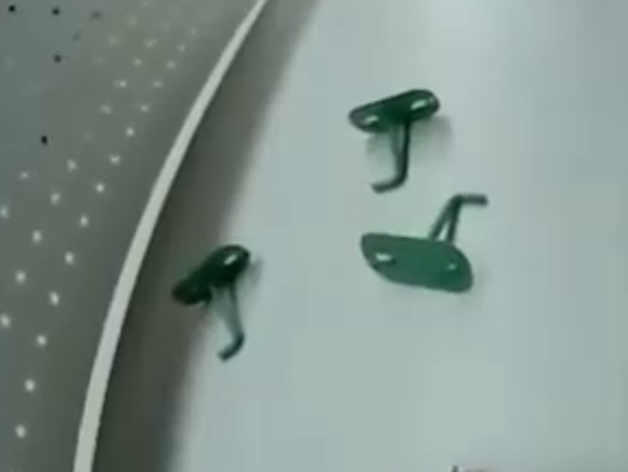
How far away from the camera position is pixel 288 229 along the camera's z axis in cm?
23.1

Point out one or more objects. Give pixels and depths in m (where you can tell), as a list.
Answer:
- thin green hook (422, 262): 0.159 m
- pegboard (34, 264)

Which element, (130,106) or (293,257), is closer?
(293,257)

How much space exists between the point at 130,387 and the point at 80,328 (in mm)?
49

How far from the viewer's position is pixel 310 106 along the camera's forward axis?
0.287m

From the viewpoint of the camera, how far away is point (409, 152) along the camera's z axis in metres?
0.215

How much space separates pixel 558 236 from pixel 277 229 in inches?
5.35

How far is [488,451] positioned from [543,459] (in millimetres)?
18

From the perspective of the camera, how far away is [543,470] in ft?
0.366

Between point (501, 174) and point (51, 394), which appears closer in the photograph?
point (501, 174)

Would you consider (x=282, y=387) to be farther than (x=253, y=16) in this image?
No

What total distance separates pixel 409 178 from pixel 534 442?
0.126m

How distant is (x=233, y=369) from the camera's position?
20.2cm

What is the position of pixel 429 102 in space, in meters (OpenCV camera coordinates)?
(0.052, -0.064, 0.210)

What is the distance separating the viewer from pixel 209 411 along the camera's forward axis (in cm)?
19.7

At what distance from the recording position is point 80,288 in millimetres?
259

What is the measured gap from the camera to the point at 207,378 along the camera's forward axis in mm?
208

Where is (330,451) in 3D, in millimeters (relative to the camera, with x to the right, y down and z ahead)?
(3, 76, 155)
